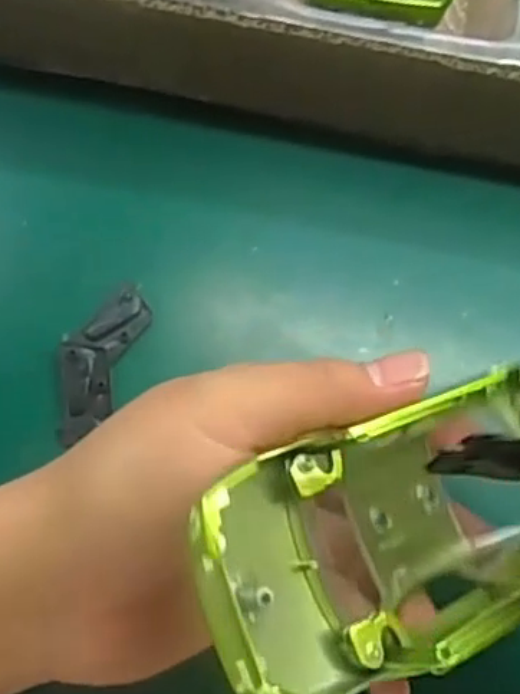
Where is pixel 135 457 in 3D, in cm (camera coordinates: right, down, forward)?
(-2.8, 2.4, 18.3)

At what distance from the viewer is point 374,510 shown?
220 mm

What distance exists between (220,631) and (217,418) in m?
0.04

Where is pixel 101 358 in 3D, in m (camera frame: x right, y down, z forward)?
(-0.054, 0.003, 0.275)

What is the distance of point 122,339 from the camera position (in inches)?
10.99

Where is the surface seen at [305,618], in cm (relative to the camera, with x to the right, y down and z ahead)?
(0.9, 5.9, 19.2)

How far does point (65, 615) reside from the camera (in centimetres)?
19.0

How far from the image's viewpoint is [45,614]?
0.19m

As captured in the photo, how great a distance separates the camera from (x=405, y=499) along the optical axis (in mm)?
229

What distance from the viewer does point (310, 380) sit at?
19.3 cm

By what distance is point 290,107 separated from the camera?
295 millimetres

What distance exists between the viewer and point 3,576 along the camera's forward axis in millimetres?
184

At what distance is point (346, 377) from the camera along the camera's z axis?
195 mm
